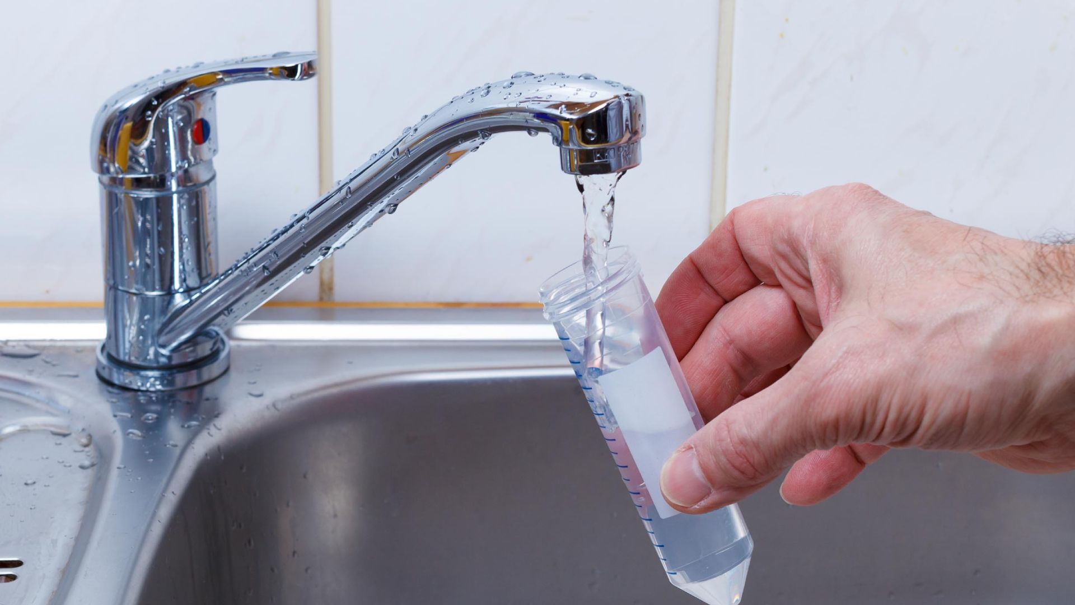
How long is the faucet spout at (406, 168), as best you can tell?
I'd say 0.189 m.
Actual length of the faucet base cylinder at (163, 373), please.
around 0.054 m
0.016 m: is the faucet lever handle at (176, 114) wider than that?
yep
